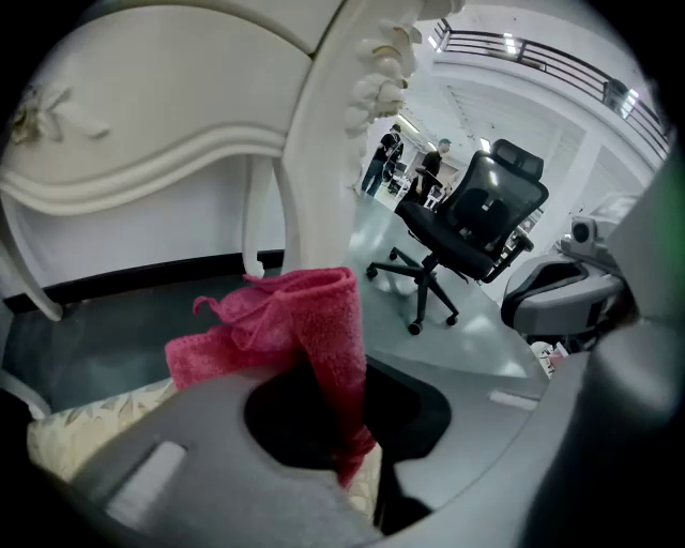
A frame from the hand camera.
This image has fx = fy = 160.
- the carved white table leg at pixel x=320, y=161 depth value: 109 millimeters
- farther from lens, the black office chair at pixel x=476, y=219 or the surface at x=344, y=160: the black office chair at pixel x=476, y=219
- d(the carved white table leg at pixel x=320, y=161, the black office chair at pixel x=476, y=219): 1098 millimeters
- point-to-point distance the surface at x=222, y=239–the surface at x=275, y=216: 215 millimeters
- sensor-to-surface at x=486, y=261 distance: 591 millimeters
- sensor-to-surface at x=275, y=216 distance: 581 millimeters
